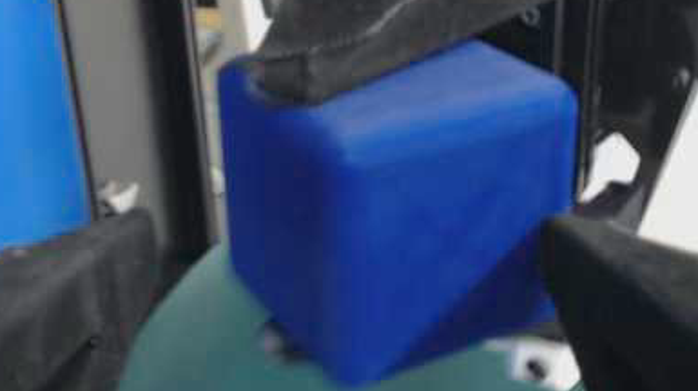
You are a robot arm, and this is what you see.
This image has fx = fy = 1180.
Q1. The blue block at (390, 203) width?
A1. 53 mm

Q2. what is distance of the blue block at (390, 203) to the camera
A2. 168 mm

